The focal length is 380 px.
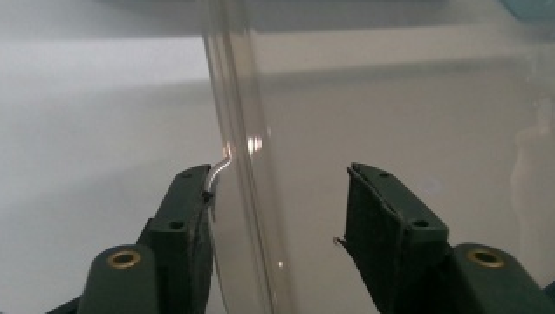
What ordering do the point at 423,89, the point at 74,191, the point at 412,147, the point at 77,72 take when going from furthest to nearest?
the point at 423,89
the point at 412,147
the point at 77,72
the point at 74,191

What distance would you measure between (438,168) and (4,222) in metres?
0.195

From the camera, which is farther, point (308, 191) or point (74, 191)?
point (308, 191)

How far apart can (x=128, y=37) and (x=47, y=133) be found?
5.9 centimetres

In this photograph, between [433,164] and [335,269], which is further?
[433,164]

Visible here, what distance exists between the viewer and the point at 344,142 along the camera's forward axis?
18.3 cm

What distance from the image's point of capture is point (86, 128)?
0.436 feet

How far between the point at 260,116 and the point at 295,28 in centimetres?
6.8

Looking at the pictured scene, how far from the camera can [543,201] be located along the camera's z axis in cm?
23.2

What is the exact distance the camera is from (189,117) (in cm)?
15.4

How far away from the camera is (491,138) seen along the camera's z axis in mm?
241

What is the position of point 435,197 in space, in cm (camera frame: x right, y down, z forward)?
(7.9, 2.1, 19.7)

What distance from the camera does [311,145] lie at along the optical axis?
0.172 meters

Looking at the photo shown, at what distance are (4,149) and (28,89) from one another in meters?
0.026

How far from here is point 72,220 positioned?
11.4cm

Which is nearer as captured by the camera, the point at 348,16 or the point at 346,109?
the point at 346,109

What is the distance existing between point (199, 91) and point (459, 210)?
14.3 cm

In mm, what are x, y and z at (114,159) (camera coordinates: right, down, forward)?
(-59, 1, 131)

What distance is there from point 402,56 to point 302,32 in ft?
0.234

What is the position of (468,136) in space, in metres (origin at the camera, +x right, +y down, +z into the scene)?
(0.111, -0.011, 0.232)

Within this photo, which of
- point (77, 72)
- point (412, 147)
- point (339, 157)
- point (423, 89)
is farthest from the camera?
point (423, 89)

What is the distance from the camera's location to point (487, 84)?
271 millimetres

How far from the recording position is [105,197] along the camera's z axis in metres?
0.123
